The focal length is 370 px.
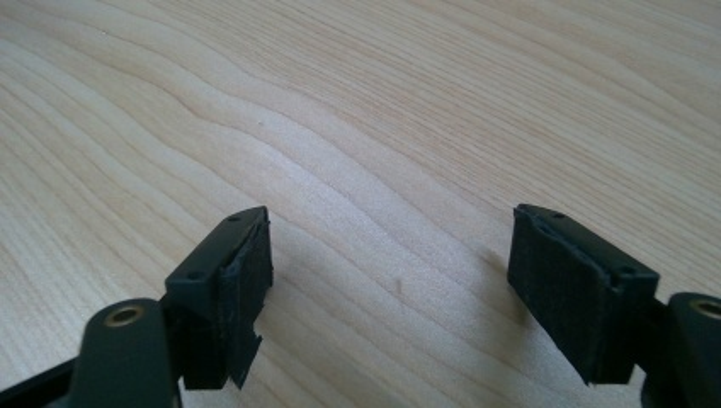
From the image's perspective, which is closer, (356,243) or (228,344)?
(228,344)

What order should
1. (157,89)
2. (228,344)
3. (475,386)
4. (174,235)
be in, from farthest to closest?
(157,89), (174,235), (475,386), (228,344)

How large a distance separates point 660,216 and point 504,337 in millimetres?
67

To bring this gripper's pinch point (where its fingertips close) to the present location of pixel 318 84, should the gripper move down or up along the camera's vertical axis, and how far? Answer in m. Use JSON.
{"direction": "up", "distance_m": 0.053}

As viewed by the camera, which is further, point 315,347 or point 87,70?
point 87,70

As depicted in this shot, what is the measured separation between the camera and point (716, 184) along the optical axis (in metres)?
0.12

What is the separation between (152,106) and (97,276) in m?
0.07

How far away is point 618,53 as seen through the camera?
15.5 centimetres

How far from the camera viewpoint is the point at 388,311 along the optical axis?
0.10 m

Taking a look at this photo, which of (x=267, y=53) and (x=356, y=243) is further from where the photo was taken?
(x=267, y=53)

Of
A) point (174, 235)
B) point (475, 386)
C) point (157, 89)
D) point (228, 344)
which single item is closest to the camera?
point (228, 344)

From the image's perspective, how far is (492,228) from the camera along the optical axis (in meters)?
0.11

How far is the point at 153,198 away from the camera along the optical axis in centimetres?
11.8

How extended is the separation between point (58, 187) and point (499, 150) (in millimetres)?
148

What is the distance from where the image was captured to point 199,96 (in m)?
0.14

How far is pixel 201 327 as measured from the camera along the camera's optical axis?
0.06 meters

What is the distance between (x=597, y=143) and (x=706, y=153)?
37 mm

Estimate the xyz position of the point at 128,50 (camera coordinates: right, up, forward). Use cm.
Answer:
(-9.7, 6.5, 15.4)

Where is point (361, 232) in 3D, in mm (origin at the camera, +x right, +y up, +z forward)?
(0, -9, 113)

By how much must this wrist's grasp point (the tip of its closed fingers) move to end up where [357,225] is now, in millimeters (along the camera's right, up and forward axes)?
(-9, 0, 1)

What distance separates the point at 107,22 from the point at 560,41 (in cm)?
19.9

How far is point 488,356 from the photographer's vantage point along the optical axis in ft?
0.31

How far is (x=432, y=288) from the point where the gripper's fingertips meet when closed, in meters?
0.02

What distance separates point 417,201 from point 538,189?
4.0 centimetres

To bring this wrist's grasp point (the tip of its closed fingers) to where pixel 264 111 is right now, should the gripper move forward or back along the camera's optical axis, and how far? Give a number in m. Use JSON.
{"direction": "forward", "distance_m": 0.025}

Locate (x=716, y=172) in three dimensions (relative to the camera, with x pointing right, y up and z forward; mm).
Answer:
(120, 10, 124)

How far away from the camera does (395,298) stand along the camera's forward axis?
0.10m
